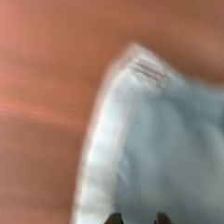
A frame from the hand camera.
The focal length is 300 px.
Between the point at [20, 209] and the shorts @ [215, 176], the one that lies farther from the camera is the shorts @ [215, 176].
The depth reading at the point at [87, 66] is 292 mm.
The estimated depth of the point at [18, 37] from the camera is 273 mm.
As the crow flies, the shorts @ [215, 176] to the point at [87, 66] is 193 mm.
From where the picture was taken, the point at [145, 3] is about 298 mm away.
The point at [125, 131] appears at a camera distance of 309 mm.
